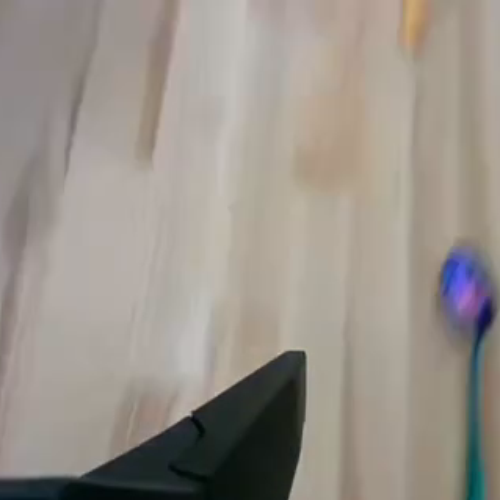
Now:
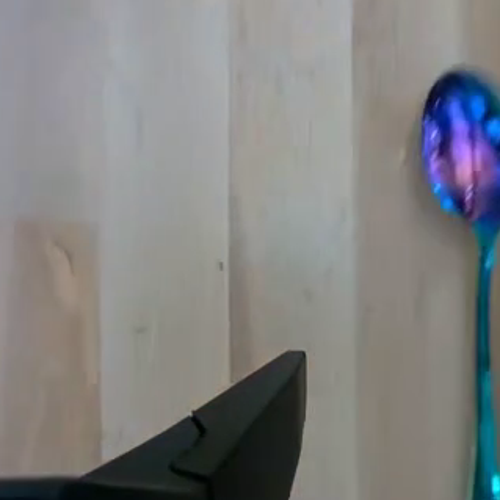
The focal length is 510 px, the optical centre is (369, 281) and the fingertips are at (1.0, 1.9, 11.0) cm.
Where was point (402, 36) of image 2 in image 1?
[430, 230]
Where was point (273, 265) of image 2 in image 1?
[366, 356]
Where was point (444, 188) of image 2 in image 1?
[450, 313]
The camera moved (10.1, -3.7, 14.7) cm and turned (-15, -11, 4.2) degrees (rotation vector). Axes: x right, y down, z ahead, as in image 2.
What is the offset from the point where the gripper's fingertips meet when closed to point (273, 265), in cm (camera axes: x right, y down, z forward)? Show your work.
In image 1: (366, 356)
Lens distortion: small
Corrected for the turn = (366, 356) rotated by (15, 11, -4.2) degrees = (466, 218)
Parallax in x = 466 − 273 = 193 px
Pixels from centre = 466 − 369 = 97 px
Depth = (focal length × move right − pixels from centre × move ahead) ÷ parallax = (510 × 10.1 − 97 × 14.7) ÷ 193 = (5151 − 1425.9) ÷ 193 = 3725.1 ÷ 193 = 19.3 cm
Right of the camera = (x − centre x) × depth ÷ focal length = (273 − 369) × 19.3 ÷ 510 = -3.6 cm
Down from the camera = (y − centre y) × depth ÷ focal length = (265 − 281) × 19.3 ÷ 510 = -0.6 cm
Offset = (right, down, depth) − fingertips = (-3.6, -0.6, 19.3) − (1.0, 1.9, 11.0) = (-4.6, -2.5, 8.3) cm
Between the fingers? no
